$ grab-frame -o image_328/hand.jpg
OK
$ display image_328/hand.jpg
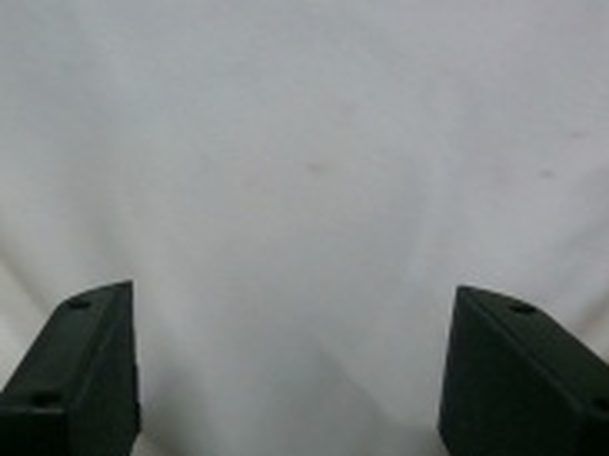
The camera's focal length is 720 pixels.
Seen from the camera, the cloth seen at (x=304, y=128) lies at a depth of 0.166m.
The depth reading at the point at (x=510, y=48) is 0.191m.
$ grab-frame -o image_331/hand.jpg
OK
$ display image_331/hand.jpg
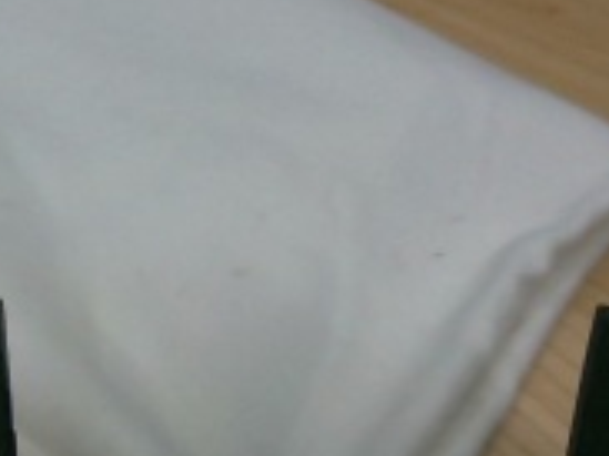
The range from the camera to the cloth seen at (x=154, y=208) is 0.176m.
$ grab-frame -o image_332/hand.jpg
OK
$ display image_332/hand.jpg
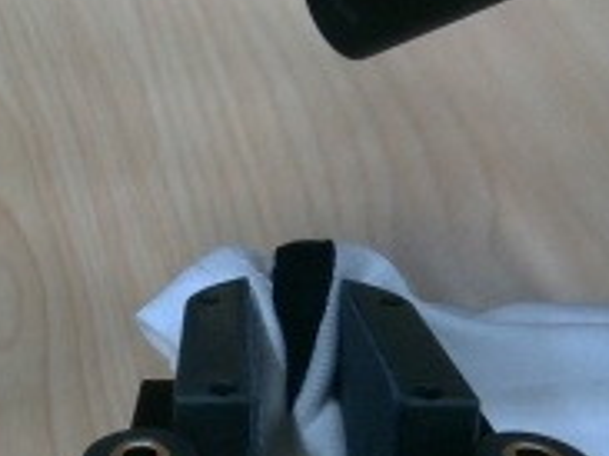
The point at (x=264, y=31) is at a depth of 0.233m.
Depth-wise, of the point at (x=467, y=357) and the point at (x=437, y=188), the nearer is the point at (x=467, y=357).
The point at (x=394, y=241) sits 0.183m from the camera.
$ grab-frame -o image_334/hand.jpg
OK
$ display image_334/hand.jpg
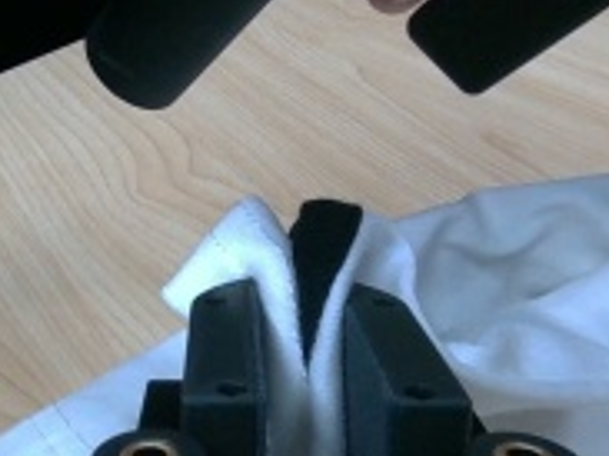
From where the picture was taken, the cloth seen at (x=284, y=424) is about 0.095m away.
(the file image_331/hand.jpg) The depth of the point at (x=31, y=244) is 0.164m.
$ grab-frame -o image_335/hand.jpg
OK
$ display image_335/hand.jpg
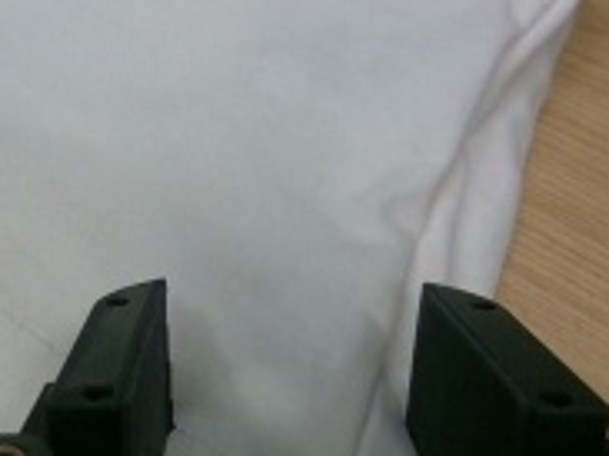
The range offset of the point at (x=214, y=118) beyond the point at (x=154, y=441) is 0.048m.
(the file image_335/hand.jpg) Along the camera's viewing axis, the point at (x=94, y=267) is 0.104m out.
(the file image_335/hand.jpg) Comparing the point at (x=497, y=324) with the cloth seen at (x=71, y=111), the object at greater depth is the cloth seen at (x=71, y=111).
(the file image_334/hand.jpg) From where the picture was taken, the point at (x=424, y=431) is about 0.076m away.
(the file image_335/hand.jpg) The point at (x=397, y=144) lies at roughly 0.134m from the camera.
